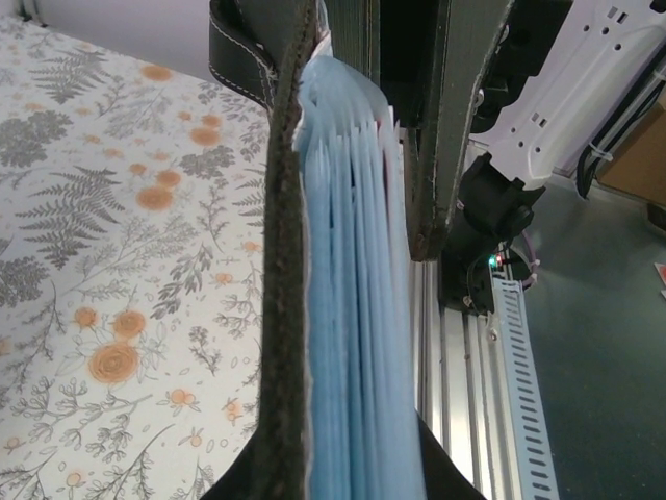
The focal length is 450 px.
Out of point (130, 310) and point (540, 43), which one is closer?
point (540, 43)

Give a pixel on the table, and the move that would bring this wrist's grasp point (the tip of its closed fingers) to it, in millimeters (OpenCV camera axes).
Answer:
[49, 208], offset (-312, -79, 394)

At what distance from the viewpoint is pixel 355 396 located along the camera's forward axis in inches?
2.62

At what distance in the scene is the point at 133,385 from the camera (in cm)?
39.0

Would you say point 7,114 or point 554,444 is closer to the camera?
point 554,444

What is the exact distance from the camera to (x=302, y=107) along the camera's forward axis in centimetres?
8.7

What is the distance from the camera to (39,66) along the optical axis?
648 millimetres

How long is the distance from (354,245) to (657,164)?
93.9 centimetres

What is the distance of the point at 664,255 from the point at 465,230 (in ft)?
1.43

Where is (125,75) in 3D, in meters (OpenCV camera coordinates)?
(-0.320, -0.269, 0.691)

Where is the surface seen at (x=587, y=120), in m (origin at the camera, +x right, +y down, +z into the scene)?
(0.249, -0.127, 0.435)

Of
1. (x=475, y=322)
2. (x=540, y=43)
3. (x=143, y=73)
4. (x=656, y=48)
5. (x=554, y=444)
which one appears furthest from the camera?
(x=143, y=73)

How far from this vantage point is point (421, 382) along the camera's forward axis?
0.47 metres

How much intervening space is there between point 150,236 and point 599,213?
73.2cm

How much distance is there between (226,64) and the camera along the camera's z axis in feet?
0.54

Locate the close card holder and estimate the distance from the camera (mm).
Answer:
(351, 313), 71 mm

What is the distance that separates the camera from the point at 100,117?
61.0 centimetres

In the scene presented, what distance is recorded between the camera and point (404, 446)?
0.06m

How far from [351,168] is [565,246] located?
2.316 feet
